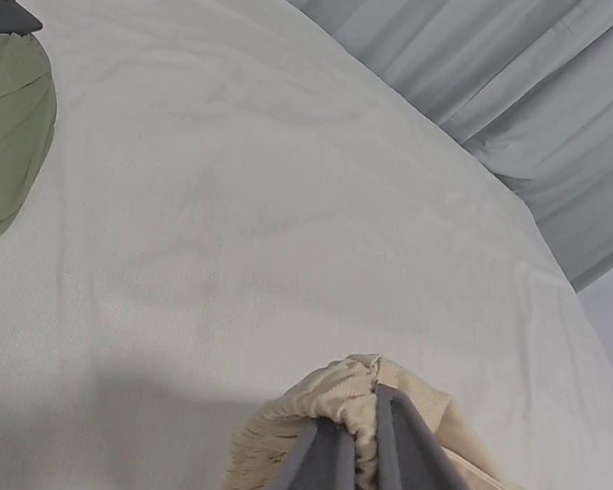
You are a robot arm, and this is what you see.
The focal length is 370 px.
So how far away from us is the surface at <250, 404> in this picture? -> Approximately 22.0 cm.
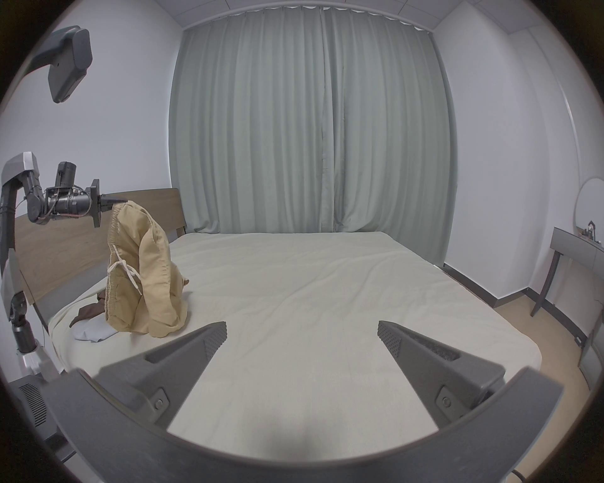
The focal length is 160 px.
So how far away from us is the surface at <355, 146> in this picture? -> Approximately 121.1 cm.
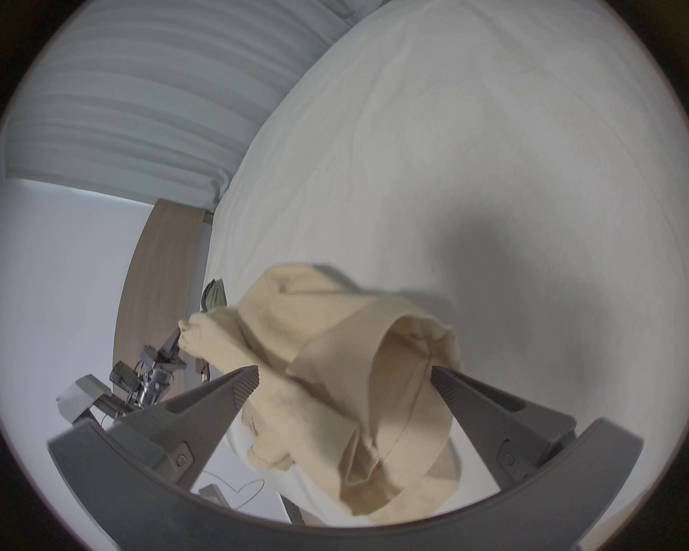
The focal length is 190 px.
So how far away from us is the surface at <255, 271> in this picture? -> Approximately 34.4 cm.
